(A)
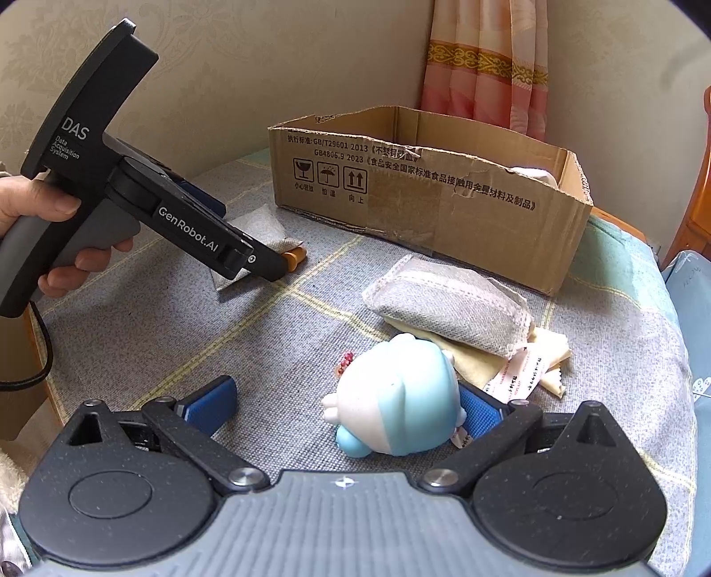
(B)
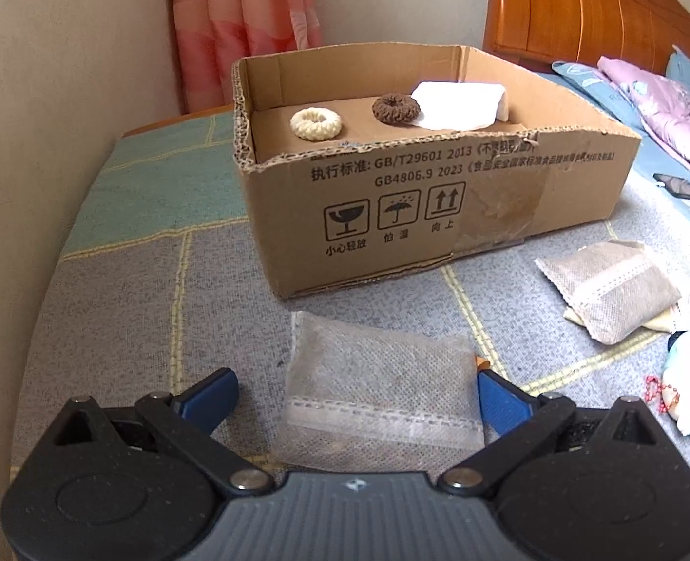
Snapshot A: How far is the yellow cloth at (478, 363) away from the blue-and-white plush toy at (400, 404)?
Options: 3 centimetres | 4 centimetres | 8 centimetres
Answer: 8 centimetres
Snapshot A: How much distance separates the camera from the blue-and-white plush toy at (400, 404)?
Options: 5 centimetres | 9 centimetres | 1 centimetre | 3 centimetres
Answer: 9 centimetres
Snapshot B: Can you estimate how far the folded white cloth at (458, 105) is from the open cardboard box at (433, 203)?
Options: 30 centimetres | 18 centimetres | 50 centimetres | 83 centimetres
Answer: 18 centimetres
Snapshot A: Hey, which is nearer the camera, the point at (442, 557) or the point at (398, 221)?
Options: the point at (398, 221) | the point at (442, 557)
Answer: the point at (442, 557)
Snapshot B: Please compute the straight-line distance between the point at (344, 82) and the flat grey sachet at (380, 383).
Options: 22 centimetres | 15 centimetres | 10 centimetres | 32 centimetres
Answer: 32 centimetres
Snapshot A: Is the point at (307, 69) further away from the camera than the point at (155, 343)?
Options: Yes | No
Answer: Yes
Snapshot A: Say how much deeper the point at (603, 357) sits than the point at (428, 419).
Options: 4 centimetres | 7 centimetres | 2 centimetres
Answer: 7 centimetres
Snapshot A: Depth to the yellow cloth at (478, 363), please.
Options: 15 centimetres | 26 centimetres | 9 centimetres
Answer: 15 centimetres
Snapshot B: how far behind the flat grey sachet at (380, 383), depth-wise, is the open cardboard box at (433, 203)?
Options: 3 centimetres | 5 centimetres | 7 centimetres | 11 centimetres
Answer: 3 centimetres
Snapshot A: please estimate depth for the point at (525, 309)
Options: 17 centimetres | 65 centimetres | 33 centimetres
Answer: 17 centimetres
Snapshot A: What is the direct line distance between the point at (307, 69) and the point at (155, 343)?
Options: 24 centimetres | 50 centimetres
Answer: 50 centimetres
